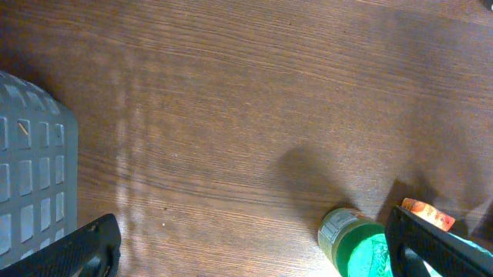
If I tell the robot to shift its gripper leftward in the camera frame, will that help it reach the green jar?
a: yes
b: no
b

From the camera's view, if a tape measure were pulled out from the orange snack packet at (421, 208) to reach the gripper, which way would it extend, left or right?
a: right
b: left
b

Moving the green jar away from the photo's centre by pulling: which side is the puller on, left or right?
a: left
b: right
b

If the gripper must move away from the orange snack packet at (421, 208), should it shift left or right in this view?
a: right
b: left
b

